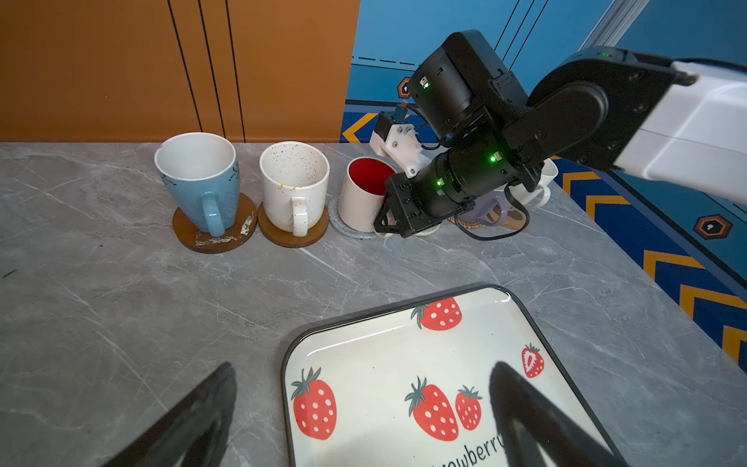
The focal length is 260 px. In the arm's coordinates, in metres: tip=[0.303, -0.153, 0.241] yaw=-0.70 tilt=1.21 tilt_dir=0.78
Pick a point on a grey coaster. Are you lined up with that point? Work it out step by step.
Grey coaster: at (341, 224)
Where the gripper would land if it went straight down: (309, 445)
Gap right in the image ≈ 0.016 m
Gap up in the image ≈ 0.268 m
Image right, in the arm's axes = (cos(yaw), sin(yaw)) = (cos(-0.70), sin(-0.70)) = (0.765, -0.644)
Image up, in the arm's axes = (-sin(yaw), cos(yaw)) = (0.644, 0.765)
Move = gap right · image right + gap up · image up = 0.016 · (0.765, -0.644) + 0.268 · (0.644, 0.765) = (0.185, 0.195) m
Target = tip + move = (0.303, -0.153) + (0.185, 0.195) = (0.488, 0.042) m
Distance to move = √(0.185² + 0.195²) = 0.269 m
Lined up (within 0.02 m)? 0.269 ≥ 0.02, so no
